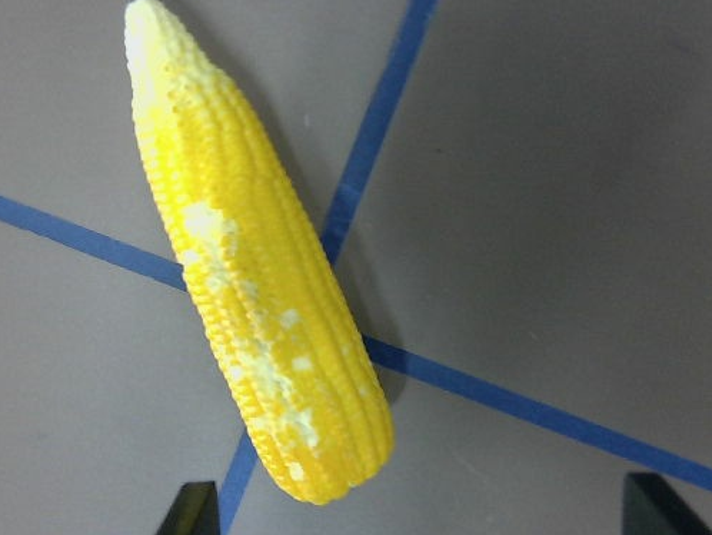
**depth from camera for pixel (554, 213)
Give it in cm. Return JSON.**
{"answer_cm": 25.5}

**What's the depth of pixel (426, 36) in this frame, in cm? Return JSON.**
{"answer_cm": 24.0}

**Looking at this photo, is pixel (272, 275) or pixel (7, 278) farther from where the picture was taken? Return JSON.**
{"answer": "pixel (7, 278)"}

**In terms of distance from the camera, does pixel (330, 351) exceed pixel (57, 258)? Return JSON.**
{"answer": false}

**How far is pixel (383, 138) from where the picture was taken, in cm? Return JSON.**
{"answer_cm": 25.0}

